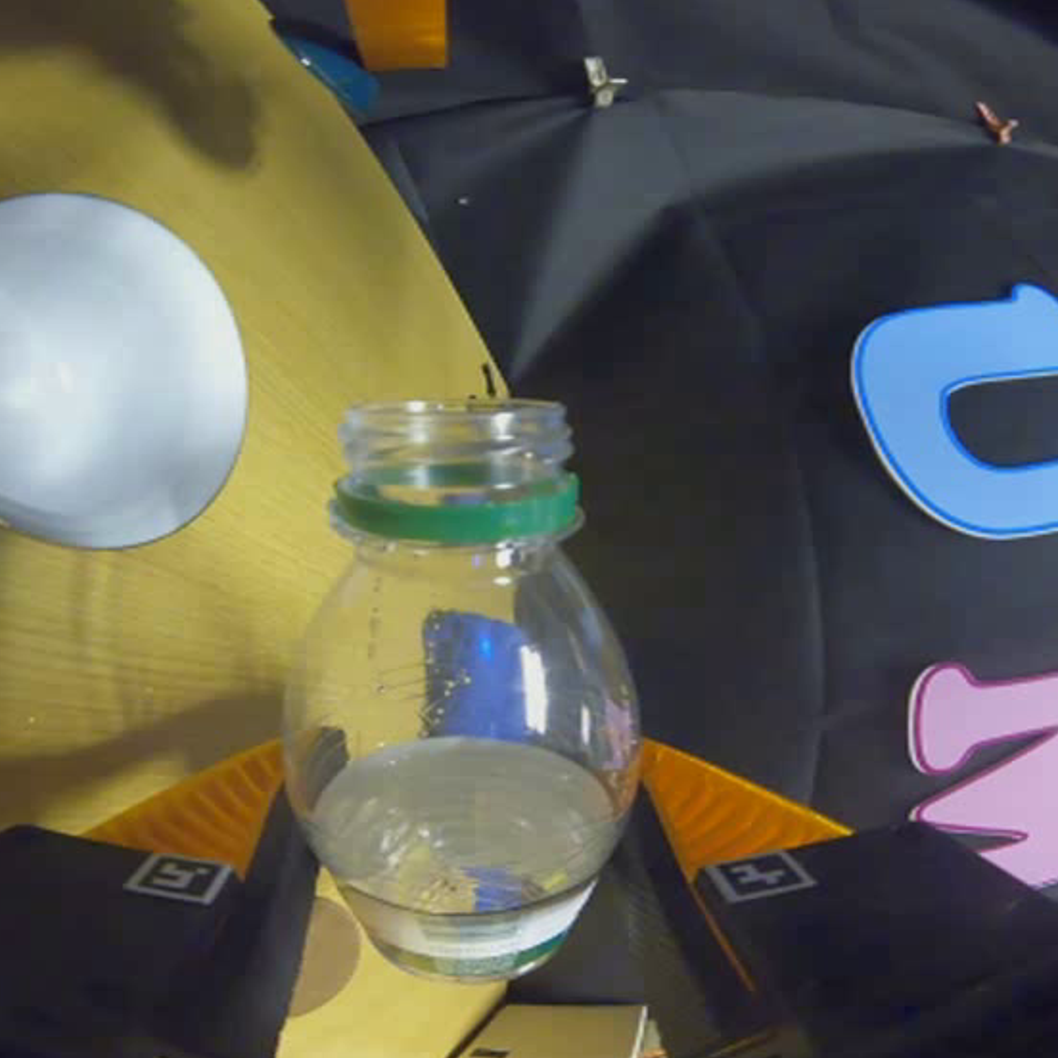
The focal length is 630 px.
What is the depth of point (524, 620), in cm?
9.1
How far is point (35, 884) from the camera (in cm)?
6.2
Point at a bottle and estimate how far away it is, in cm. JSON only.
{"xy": [464, 704], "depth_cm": 8.9}
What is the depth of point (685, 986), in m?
0.064
